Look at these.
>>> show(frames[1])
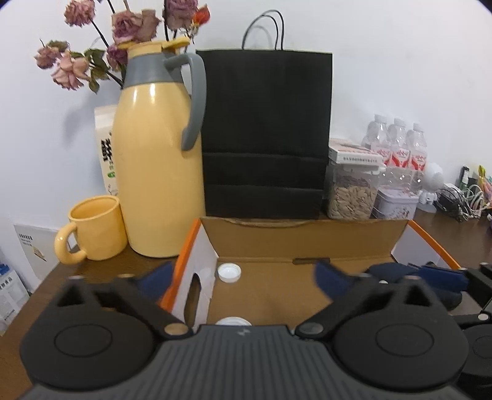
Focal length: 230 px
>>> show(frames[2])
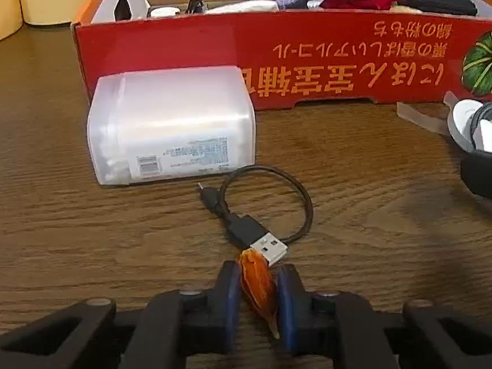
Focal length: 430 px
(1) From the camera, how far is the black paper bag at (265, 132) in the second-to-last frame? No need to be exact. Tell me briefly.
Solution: It's 40 cm away.
